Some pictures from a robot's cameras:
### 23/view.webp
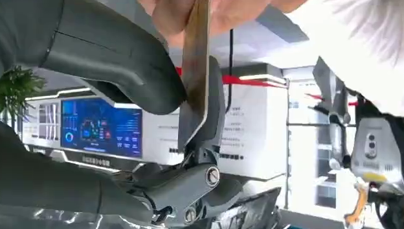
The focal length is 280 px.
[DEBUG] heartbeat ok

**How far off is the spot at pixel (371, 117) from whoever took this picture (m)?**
1.55 metres.

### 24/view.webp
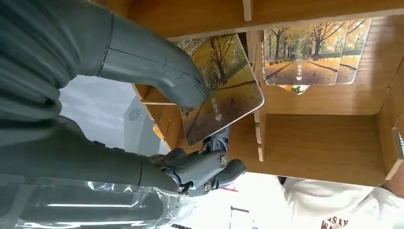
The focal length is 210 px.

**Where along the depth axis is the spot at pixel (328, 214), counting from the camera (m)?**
0.60 metres.

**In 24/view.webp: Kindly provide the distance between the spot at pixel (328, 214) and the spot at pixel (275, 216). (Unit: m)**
0.15 metres.

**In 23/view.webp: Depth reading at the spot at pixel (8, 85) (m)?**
2.40 metres.

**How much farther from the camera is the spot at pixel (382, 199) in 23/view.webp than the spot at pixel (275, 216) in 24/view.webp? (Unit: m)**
1.06 metres.

